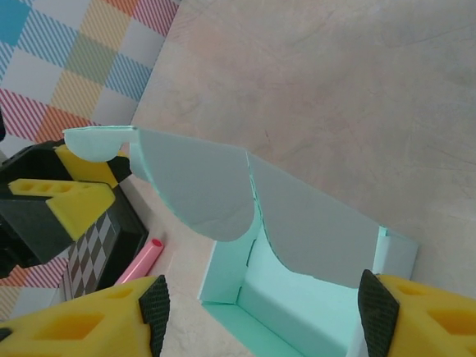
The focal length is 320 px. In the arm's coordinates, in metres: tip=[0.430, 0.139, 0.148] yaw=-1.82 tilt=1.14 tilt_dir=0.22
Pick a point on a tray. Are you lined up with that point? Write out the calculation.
Tray: at (288, 297)
Going straight down, the gripper lands at: (436, 313)
Error right in the image ≈ -0.110 m
Error up in the image ≈ 0.018 m
Image right, in the arm's axes = (cos(yaw), sin(yaw)) = (cos(-1.82), sin(-1.82)) = (-0.247, -0.969)
Image up, in the arm's axes = (-sin(yaw), cos(yaw)) = (0.969, -0.247)
Move = error right · image right + error up · image up = -0.110 · (-0.247, -0.969) + 0.018 · (0.969, -0.247) = (0.045, 0.102) m
Goal = tip + move = (0.430, 0.139) + (0.045, 0.102) = (0.475, 0.241) m
Distance to move = √(0.045² + 0.102²) = 0.111 m
Lined up (within 0.02 m)? 0.111 ≥ 0.02, so no
